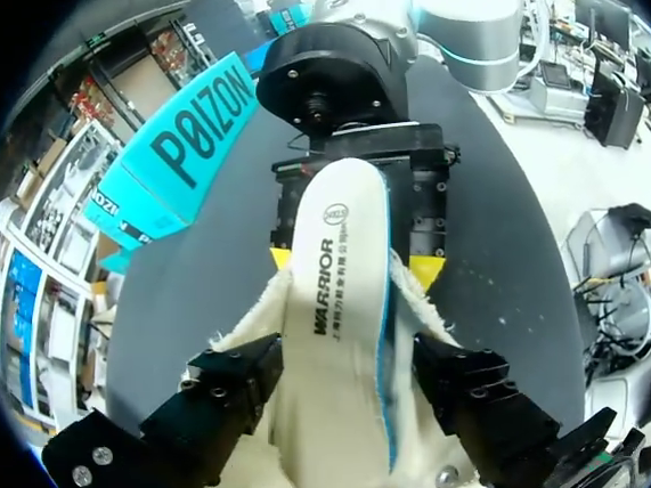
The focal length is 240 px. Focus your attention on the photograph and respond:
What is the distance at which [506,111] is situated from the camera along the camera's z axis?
107.7 centimetres

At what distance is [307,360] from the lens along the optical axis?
0.372ft

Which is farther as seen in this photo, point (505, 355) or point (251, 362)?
point (505, 355)

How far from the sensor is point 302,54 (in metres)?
0.099

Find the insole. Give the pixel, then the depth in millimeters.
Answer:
(339,293), 121 millimeters

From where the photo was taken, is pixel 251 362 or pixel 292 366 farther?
pixel 292 366

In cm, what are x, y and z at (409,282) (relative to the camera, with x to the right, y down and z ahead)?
(4.2, 1.9, 11.4)

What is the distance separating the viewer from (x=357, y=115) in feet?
0.458

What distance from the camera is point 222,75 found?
36.5 centimetres

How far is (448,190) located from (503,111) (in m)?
1.621

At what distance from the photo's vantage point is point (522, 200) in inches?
6.11

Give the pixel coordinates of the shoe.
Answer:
[259, 461]

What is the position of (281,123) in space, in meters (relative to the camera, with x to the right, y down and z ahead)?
(-0.076, -0.197, 0.358)

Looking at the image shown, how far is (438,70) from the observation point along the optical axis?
0.323 meters

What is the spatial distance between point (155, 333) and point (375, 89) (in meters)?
0.330

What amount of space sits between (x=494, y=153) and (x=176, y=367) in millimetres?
399

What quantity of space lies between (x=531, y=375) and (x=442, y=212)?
0.411 feet

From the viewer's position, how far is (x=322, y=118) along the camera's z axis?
14.2 cm
